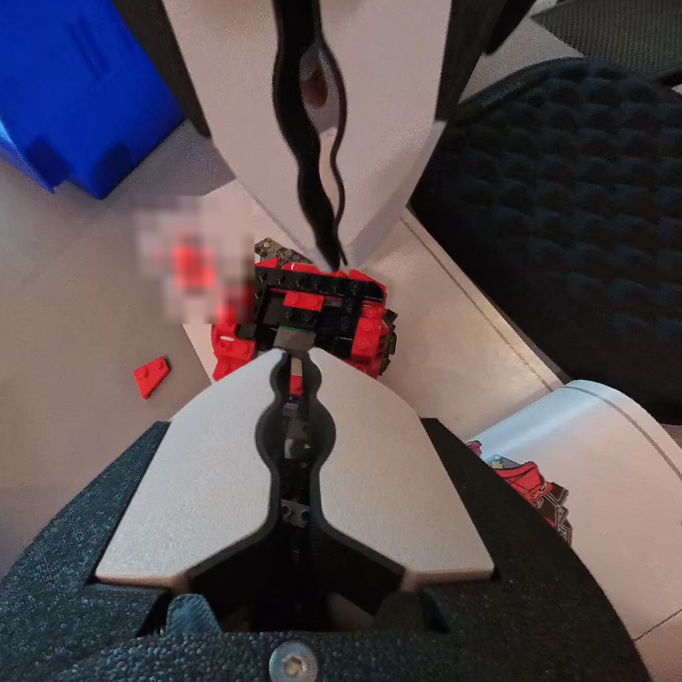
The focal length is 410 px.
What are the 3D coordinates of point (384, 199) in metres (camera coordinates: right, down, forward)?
(0.010, -0.038, 0.119)

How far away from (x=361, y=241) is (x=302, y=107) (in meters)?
0.039

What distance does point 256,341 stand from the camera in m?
0.167

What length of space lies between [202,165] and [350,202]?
0.164m

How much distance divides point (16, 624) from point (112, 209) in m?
0.236

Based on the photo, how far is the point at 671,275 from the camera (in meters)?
0.180

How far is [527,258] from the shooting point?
0.187 m

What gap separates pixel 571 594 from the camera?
0.062 metres

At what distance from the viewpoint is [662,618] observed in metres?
0.135

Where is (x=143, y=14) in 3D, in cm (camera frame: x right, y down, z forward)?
(-4.6, -7.3, 9.7)

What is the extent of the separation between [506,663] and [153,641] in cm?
4.6

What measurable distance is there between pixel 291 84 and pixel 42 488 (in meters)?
0.187

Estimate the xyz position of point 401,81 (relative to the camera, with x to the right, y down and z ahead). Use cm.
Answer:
(1.2, -5.6, 9.8)

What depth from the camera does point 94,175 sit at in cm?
22.3

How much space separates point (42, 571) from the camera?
2.21 inches

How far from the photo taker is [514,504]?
0.076 metres

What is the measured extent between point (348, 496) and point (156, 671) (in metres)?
0.040

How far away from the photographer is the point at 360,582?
0.067 metres
